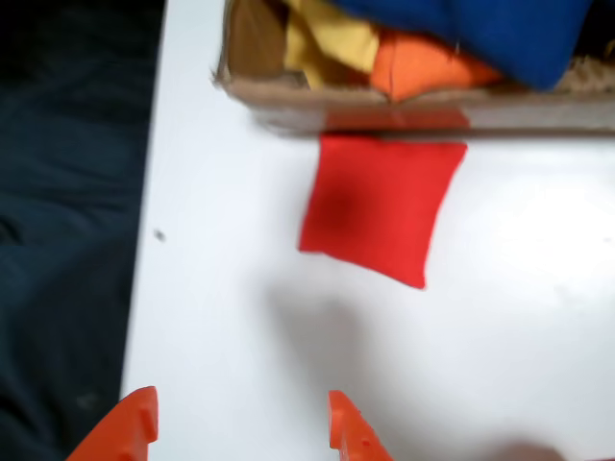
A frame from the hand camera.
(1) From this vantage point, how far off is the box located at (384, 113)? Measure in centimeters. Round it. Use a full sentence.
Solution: Seen from the camera, the box located at (384, 113) lies at a depth of 15 cm.
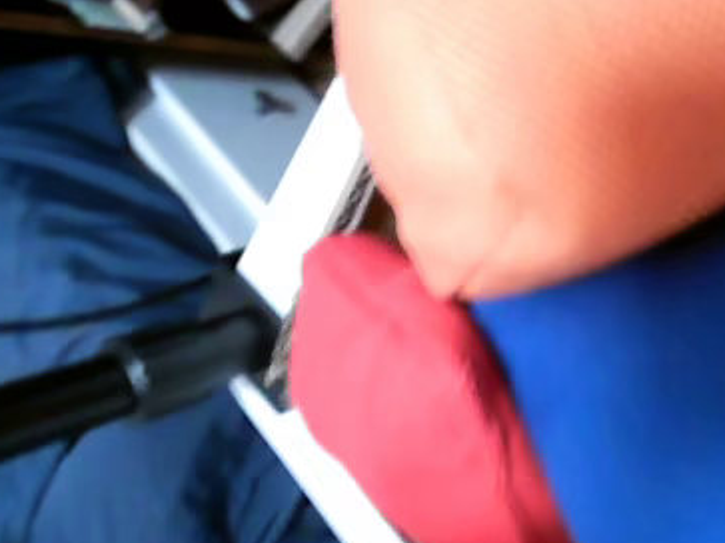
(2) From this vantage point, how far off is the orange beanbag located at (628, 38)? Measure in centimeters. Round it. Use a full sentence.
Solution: Seen from the camera, the orange beanbag located at (628, 38) lies at a depth of 6 cm.
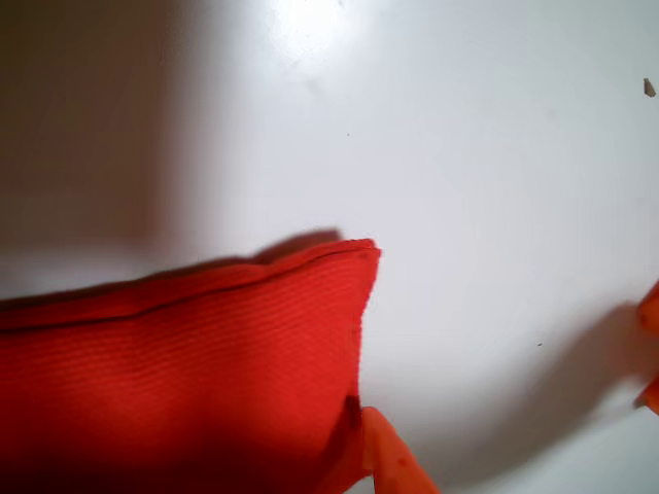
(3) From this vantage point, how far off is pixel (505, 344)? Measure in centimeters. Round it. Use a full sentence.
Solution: Seen from the camera, pixel (505, 344) lies at a depth of 14 cm.
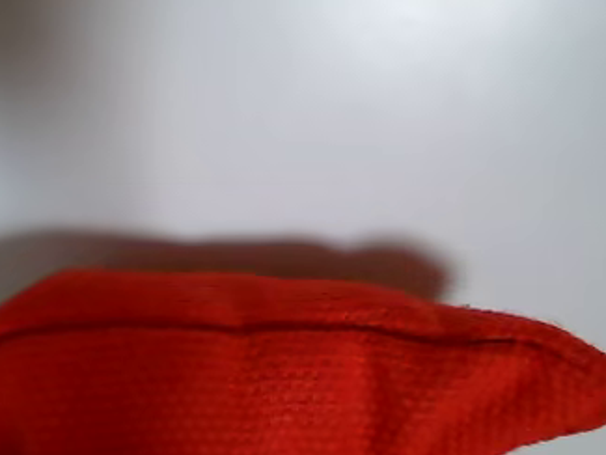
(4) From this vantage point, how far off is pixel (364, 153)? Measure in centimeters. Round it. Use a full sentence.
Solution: Seen from the camera, pixel (364, 153) lies at a depth of 10 cm.
